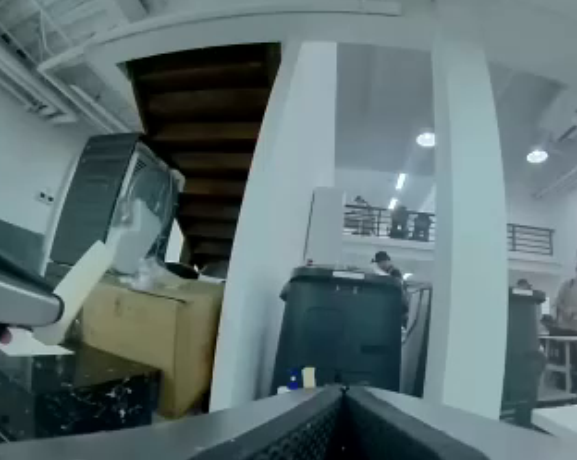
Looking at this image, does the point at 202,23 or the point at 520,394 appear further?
the point at 202,23

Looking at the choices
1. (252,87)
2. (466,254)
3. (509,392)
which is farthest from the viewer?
(252,87)

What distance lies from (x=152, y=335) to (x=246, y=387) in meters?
0.508

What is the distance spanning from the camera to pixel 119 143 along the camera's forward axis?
66.48 inches

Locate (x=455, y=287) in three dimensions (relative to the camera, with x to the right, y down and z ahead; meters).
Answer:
(0.539, 0.184, 0.787)

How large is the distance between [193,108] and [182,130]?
11.18 inches

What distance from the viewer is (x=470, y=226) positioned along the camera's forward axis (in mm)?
833

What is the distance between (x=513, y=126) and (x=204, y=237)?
5.395 m

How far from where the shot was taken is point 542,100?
3430 millimetres

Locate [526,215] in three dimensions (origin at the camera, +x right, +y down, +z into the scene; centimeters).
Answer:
(459.2, -37.8, 426.1)

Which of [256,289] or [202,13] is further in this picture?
[202,13]

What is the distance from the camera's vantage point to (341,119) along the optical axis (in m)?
4.823

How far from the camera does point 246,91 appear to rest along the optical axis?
2.167 meters

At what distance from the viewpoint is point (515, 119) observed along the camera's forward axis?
151.23 inches

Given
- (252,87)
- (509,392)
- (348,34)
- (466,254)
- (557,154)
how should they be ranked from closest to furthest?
(466,254), (509,392), (348,34), (252,87), (557,154)

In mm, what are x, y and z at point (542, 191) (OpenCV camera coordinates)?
(5089, -912, 4247)

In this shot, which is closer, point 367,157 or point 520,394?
point 520,394

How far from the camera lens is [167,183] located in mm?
1991

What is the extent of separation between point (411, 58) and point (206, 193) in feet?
11.371

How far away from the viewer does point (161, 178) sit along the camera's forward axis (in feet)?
6.329

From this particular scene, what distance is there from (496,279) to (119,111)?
329.7 cm

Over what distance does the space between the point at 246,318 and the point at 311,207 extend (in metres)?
1.491

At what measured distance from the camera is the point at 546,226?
13.411 ft
